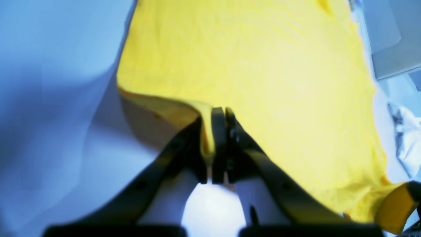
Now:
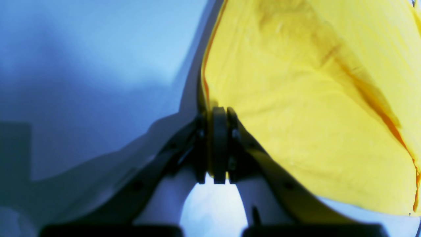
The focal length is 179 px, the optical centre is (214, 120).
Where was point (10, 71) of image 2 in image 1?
out of view
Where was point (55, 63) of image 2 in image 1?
out of view
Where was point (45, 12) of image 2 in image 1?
out of view
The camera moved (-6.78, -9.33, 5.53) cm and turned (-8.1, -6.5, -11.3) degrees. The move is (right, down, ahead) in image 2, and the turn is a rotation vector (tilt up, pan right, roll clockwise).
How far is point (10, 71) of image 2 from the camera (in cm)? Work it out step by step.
Same point in image 1: out of view, so can't triangulate
Depth by eye ≈ 9.4 cm
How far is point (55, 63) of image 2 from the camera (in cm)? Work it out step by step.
Same point in image 1: out of view, so can't triangulate
Depth by eye ≈ 10.2 cm
